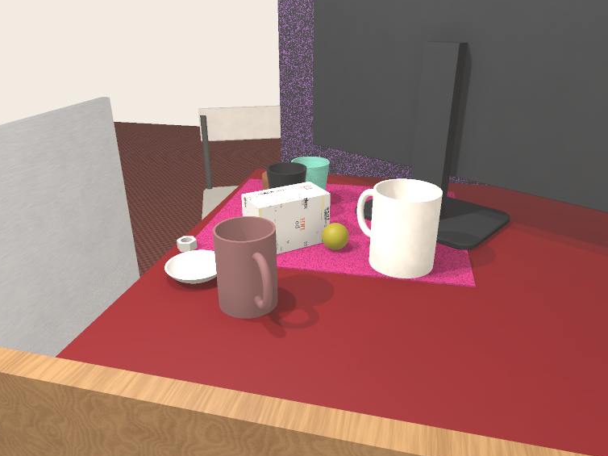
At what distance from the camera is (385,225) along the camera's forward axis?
62.0cm

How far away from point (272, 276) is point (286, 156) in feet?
2.58

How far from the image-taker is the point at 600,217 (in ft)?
2.71

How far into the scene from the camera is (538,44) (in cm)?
62.9

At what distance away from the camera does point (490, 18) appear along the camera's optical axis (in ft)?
2.16

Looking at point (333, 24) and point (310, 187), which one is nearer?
point (310, 187)

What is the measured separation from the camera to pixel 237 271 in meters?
0.53

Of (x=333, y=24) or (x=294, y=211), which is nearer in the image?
(x=294, y=211)

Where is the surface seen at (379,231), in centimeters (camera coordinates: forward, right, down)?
(63.1, 9.9, 0.4)

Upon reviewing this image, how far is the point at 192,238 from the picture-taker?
0.72 m

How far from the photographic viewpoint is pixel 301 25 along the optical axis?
3.793 ft

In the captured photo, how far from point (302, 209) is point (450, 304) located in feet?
0.79

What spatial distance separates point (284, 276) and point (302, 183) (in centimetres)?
16.7

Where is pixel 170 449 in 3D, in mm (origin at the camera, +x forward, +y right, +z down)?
(283, -79, 131)

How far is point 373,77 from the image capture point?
81.2 cm

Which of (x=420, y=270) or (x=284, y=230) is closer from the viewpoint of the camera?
(x=420, y=270)
